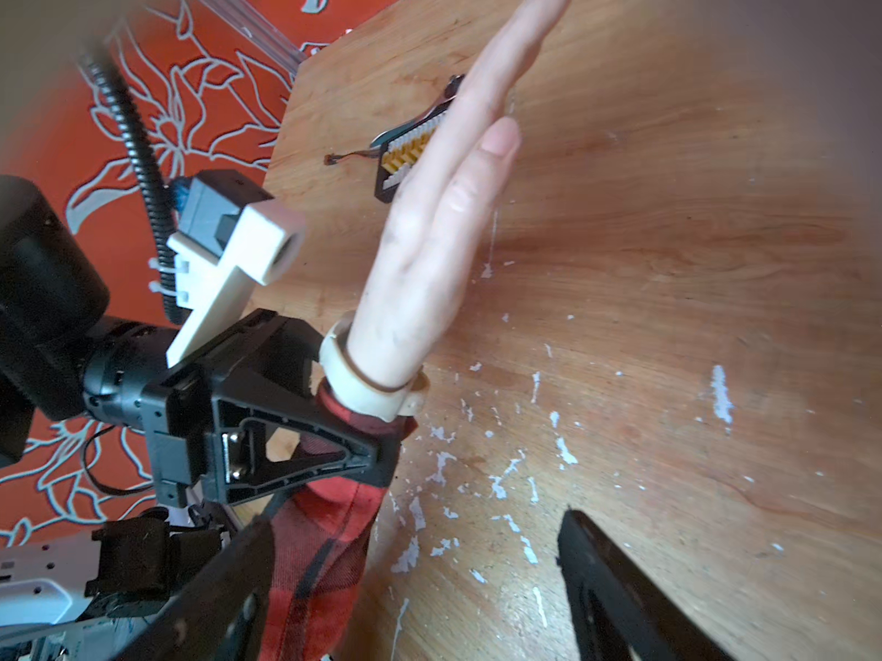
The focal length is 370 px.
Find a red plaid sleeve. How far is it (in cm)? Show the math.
Location: (324, 517)
Endpoints: (265, 511), (367, 546)
Apparent span = sqrt((367 - 265)**2 + (546 - 511)**2) = 108 px
Physical span ~ 6.0 cm
Depth = focal length * physical span / apparent span = 370 * 6.0 / 108 = 20.6 cm
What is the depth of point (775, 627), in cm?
16.7
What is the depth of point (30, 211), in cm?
17.2
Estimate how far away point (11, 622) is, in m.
0.33
